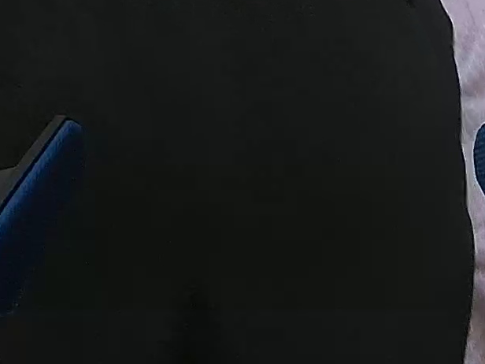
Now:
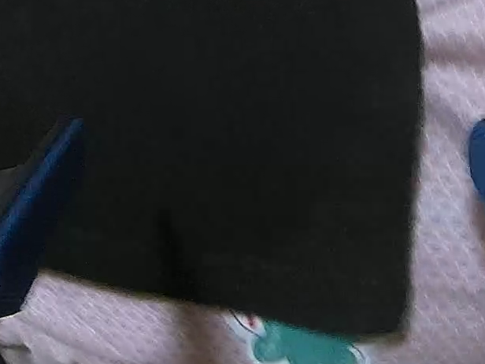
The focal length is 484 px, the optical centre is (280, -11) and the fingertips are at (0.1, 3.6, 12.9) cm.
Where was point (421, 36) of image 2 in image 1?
[474, 254]
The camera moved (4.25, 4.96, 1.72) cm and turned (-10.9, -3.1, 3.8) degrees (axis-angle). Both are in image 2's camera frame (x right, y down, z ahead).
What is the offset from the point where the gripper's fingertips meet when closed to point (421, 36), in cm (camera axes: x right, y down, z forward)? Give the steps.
Match in image 1: (474, 254)
Lens distortion: too large to triangulate
Depth ≈ 13.9 cm
Right of the camera ≈ 4.2 cm
Down from the camera ≈ 1.4 cm
Offset = (right, down, depth) − fingertips = (4.2, 1.4, 13.9) − (0.1, 3.6, 12.9) = (4.1, -2.2, 1.0) cm
Between the fingers? no
